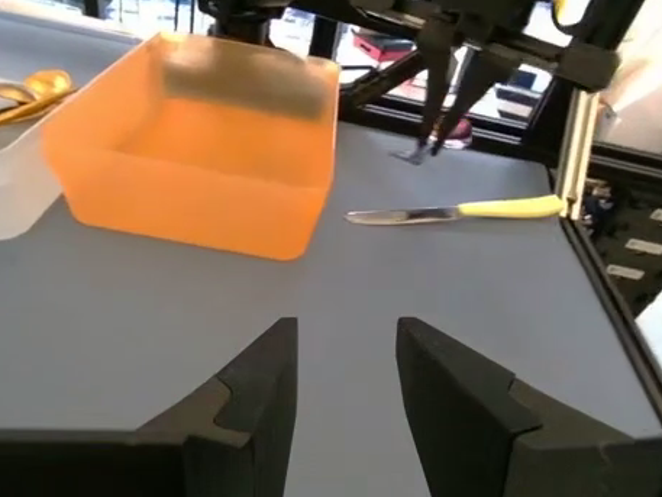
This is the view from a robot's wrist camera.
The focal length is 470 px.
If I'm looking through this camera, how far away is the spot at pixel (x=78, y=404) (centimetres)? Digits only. 22.1
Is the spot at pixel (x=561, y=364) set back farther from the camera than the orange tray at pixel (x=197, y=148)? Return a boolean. false
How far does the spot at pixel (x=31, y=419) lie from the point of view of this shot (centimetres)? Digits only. 21.0
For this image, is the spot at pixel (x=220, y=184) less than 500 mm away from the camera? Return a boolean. true
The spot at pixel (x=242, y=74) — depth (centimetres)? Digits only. 48.0
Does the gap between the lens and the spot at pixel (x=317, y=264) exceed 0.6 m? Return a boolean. false
